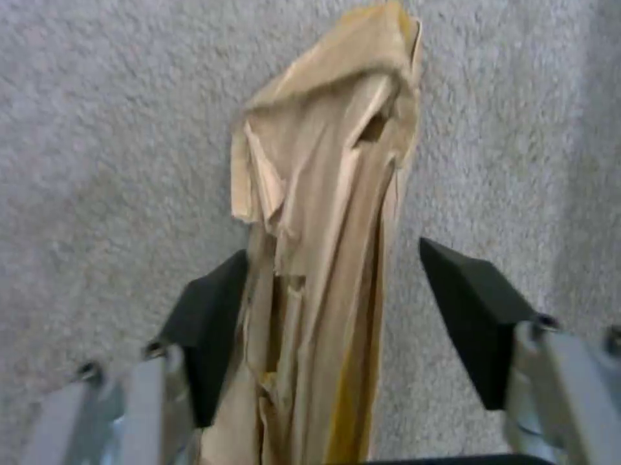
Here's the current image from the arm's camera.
The camera is separated from the point at (527, 322) by 75 mm.
The camera sees the point at (105, 332) at a depth of 134 mm.
The vector from the point at (436, 338) to the point at (315, 103) has a length of 109 mm.
Seen from the camera, the point at (495, 431) lies at a depth of 168 mm.
The point at (140, 52) lies at roughly 139 mm from the camera.
The point at (517, 100) appears at a camera distance of 172 mm.
The point at (436, 338) lies at roughly 164 mm from the camera.
